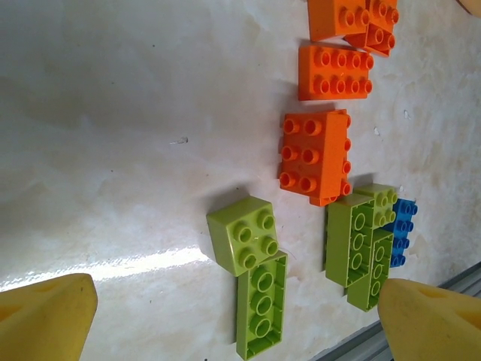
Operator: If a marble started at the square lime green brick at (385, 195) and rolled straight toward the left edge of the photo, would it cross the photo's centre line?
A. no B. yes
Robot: B
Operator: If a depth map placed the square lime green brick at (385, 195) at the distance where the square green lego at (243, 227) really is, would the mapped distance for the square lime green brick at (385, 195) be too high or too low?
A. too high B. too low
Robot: B
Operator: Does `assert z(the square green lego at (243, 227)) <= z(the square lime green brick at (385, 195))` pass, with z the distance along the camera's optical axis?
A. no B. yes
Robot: B
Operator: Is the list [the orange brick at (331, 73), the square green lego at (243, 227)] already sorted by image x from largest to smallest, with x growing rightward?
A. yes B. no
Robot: A
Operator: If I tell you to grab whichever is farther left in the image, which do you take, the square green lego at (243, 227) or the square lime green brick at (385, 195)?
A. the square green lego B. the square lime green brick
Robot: A
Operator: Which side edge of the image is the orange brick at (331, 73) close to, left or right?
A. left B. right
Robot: B
